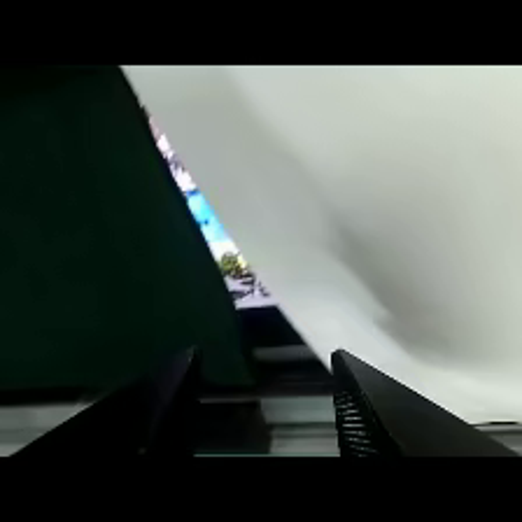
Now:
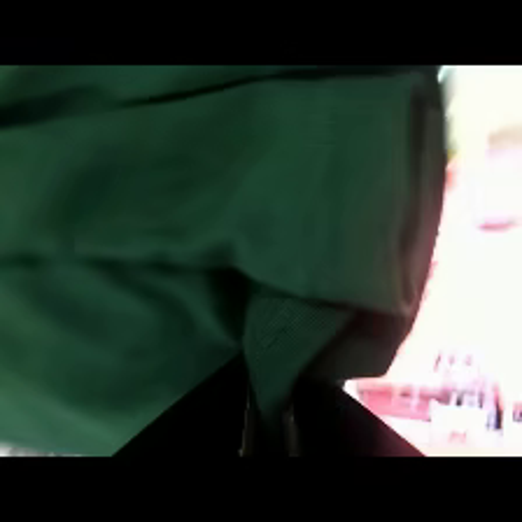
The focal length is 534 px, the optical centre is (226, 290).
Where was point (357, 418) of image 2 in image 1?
on the gripper
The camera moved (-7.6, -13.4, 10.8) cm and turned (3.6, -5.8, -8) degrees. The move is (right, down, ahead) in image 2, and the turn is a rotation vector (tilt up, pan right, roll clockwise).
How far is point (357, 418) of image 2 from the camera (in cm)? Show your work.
Same point in image 1: it moves with the camera, so can't triangulate
Estimated depth: about 11.9 cm
